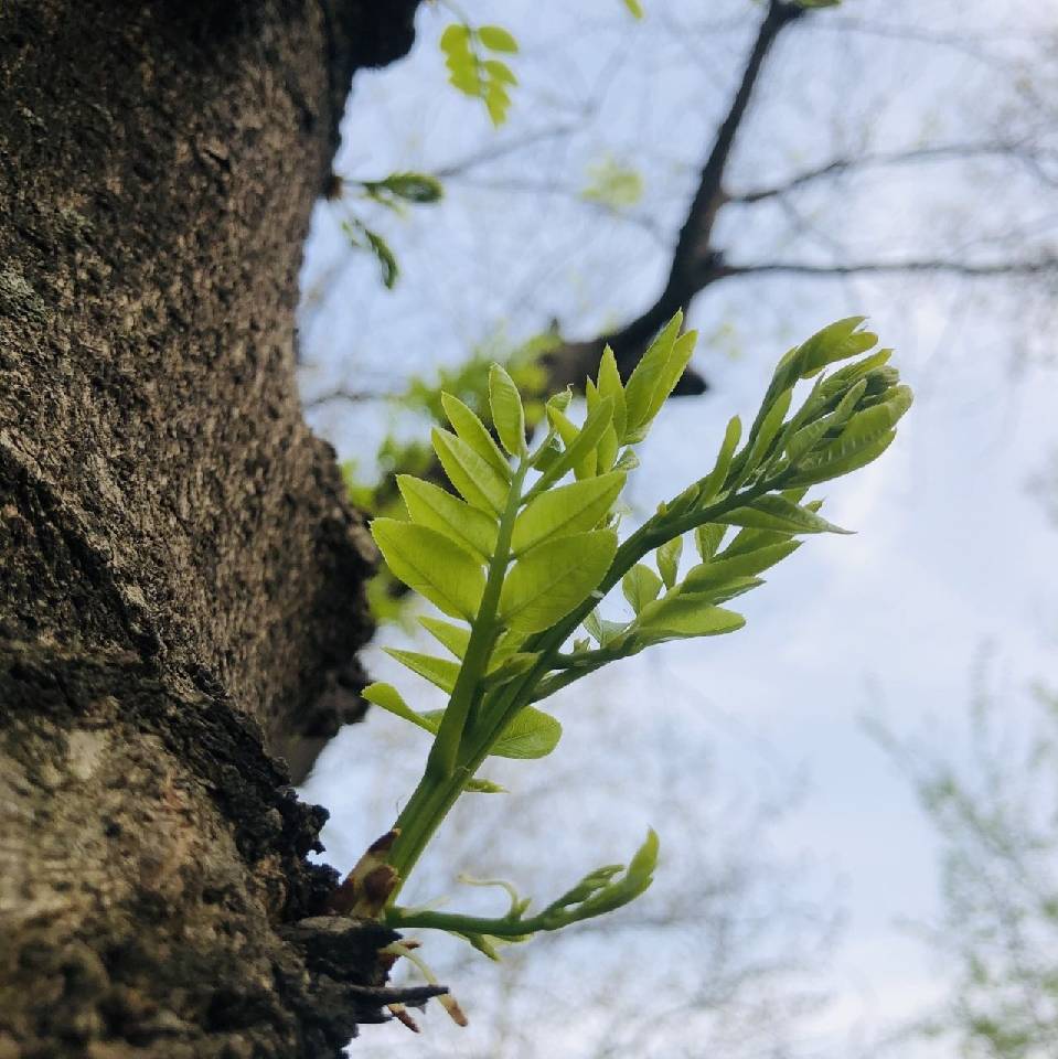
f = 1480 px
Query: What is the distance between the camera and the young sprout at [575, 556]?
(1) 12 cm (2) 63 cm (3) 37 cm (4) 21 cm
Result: (4) 21 cm
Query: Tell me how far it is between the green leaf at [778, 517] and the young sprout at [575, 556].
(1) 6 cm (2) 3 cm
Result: (2) 3 cm
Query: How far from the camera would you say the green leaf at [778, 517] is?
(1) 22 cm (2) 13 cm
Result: (1) 22 cm
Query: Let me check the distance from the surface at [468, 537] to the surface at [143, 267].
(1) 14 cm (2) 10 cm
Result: (2) 10 cm
